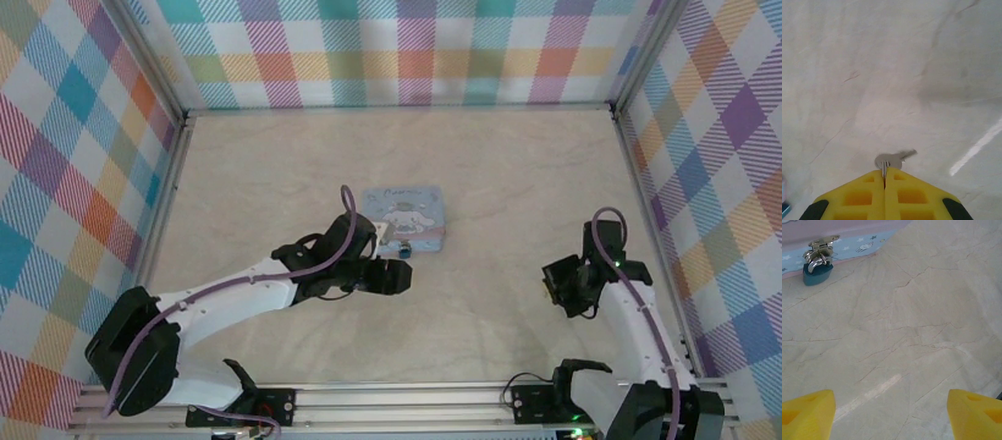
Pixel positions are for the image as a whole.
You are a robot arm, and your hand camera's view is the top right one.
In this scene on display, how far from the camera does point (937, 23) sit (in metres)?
0.10

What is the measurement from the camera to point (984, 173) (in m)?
0.14

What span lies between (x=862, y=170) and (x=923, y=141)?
0.08 meters

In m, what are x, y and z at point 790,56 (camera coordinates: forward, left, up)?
(0.154, 0.090, 0.047)

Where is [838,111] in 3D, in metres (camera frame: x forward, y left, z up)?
(0.163, 0.049, -0.002)

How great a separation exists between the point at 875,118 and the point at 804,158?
0.13 meters

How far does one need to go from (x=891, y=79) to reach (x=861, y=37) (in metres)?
0.04

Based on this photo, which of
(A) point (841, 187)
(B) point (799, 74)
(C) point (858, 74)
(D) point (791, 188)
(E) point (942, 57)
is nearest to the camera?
(A) point (841, 187)

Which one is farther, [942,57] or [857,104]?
[857,104]

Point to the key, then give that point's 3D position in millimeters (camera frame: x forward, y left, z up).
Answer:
[889, 161], at (167, 2, -47)

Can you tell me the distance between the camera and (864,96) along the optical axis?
145 mm

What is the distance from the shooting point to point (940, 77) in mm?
118

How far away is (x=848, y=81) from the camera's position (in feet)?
0.47

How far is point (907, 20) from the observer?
0.359 feet

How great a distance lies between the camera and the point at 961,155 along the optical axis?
0.14 m

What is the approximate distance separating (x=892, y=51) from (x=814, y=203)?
0.10 m

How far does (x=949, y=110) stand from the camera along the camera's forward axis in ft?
0.41

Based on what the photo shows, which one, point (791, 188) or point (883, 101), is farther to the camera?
point (791, 188)
